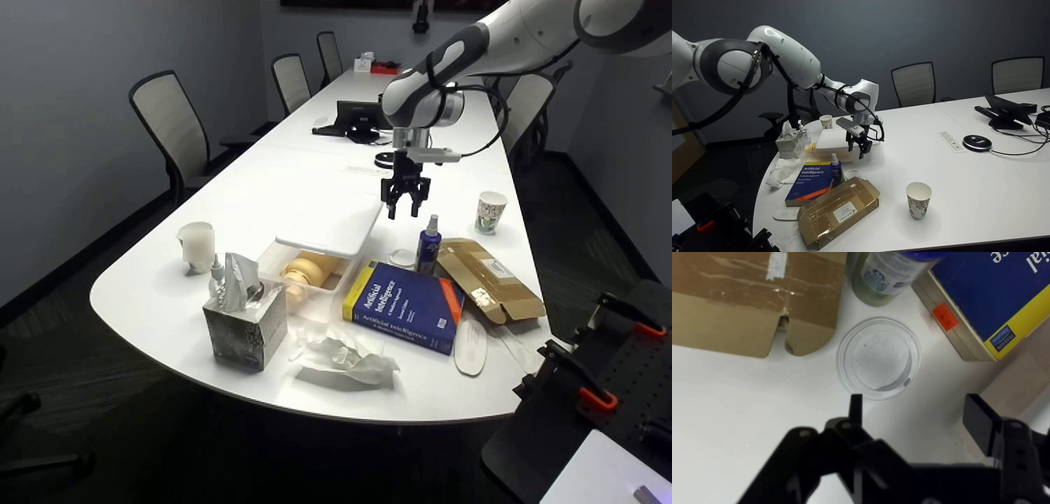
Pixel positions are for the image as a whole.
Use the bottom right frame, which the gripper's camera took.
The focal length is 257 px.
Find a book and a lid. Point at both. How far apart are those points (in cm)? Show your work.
Book: at (1007, 294), depth ≈ 25.5 cm
Lid: at (881, 356), depth ≈ 27.9 cm
Gap across the image ≈ 13.7 cm
Depth gap = 27.9 - 25.5 = 2.4 cm
Total distance = √(gap across the image² + depth gap²) = √(13.7² + 2.4²) = 13.9 cm
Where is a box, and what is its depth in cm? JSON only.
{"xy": [807, 297], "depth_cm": 20.8}
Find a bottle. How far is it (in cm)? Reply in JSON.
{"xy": [885, 272], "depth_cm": 19.0}
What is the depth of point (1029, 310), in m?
0.26
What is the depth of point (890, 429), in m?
0.29
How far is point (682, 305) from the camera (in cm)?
19.7
